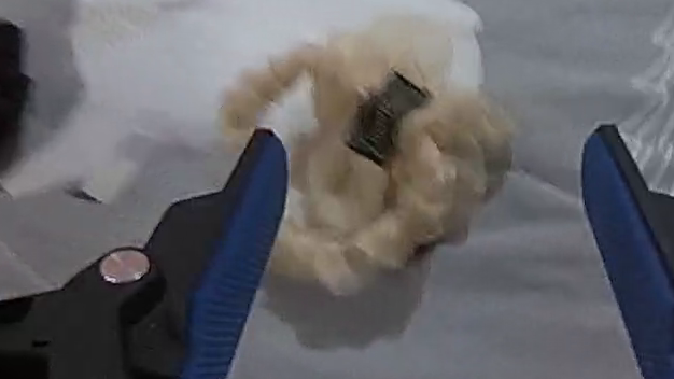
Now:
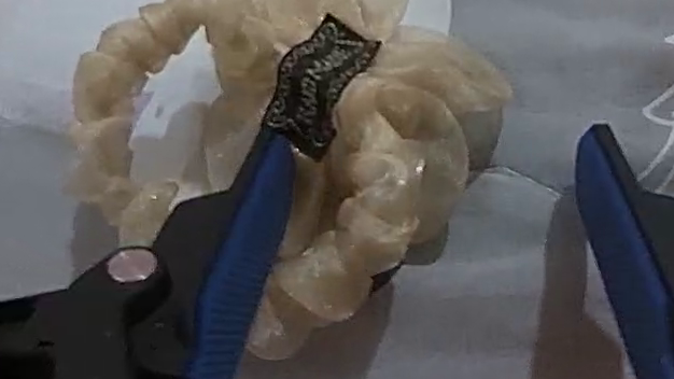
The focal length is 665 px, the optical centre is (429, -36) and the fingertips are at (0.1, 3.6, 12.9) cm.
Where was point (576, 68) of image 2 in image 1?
[571, 102]
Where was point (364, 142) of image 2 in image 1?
[417, 154]
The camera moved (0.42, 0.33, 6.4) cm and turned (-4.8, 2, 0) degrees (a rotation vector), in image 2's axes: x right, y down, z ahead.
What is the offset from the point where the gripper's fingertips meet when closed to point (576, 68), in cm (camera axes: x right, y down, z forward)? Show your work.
Match in image 1: (571, 102)
Lens distortion: small
Without the rotation = (571, 102) rotated by (4.8, -2, 0) degrees = (545, 44)
Shift in x = 545 - 576 = -31 px
Pixels from centre = 545 - 429 = 116 px
Depth = (focal length · move right - pixels from centre · move ahead) / shift = (665 · 0.42 - 116 · 6.4) / (-31) = (279.3 - 742.4) / (-31) = -463.1 / (-31) = 14.9 cm
Right of the camera = (x - centre x) · depth / focal length = (576 - 429) · 14.9 / 665 = 3.3 cm
Down from the camera = (y - centre y) · depth / focal length = (68 - (-36)) · 14.9 / 665 = 2.3 cm
From the fingertips = (right, down, depth) - fingertips = (3.3, 2.3, 14.9) - (0.1, 3.6, 12.9) = (3.2, -1.3, 2.0) cm
Between the fingers? no
